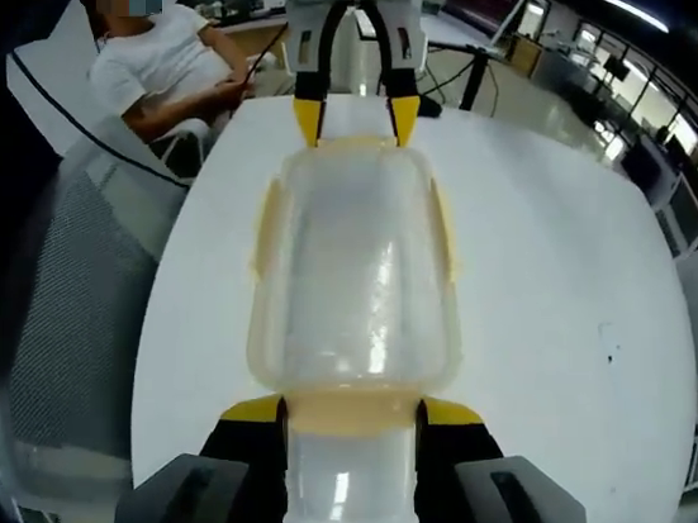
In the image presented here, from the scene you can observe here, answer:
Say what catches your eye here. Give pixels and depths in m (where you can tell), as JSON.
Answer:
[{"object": "end latch", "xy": [350, 410], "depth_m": 0.111}, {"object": "container", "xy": [356, 270]}, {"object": "chair", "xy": [71, 315]}, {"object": "seated person", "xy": [166, 61]}]

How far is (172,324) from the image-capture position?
22.7 cm

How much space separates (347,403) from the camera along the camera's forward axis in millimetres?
112

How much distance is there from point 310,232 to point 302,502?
22.5 centimetres

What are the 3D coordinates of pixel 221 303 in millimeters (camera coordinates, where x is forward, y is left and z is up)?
(240, 126, -39)

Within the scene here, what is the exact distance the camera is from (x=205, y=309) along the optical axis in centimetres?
23.7

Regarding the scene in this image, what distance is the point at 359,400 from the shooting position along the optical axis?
0.112m

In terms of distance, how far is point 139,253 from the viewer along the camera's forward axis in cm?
24.8

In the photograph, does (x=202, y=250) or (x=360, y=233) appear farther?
(x=202, y=250)

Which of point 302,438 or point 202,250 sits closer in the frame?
point 302,438

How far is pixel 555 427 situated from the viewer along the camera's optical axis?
0.589 feet

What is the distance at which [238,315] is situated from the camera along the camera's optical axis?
0.772ft

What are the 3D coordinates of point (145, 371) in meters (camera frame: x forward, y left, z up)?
(0.199, 0.211, -0.108)

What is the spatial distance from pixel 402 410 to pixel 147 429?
253mm

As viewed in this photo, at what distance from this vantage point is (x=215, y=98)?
565 millimetres

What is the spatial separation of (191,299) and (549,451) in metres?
0.413

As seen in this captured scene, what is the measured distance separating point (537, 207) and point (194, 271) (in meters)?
0.465

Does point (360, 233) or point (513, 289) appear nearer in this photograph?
point (360, 233)
